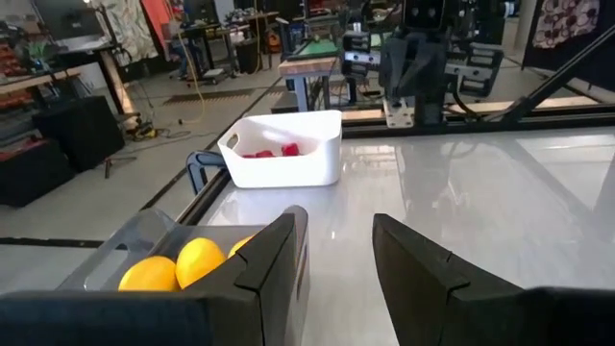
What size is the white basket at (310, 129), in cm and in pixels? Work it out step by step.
Actual size ≈ 18.5 cm
Edges: (221, 152), (339, 147)
Size in pixels = √((339 - 221)² + (152 - 147)²) = 118 px
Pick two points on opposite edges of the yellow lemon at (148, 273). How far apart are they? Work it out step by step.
Actual size ≈ 4.7 cm
Edges: (125, 273), (174, 273)
Size in pixels = 174 - 125 = 49 px
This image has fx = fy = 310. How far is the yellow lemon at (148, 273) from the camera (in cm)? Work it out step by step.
Distance = focal length · actual size / size in pixels = 310 · 4.7 / 49 = 29.7 cm
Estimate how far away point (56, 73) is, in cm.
297.9
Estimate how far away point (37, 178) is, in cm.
254.3
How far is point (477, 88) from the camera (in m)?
0.351
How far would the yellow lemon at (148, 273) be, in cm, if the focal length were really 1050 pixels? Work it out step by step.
Distance = focal length · actual size / size in pixels = 1050 · 4.7 / 49 = 100.7 cm
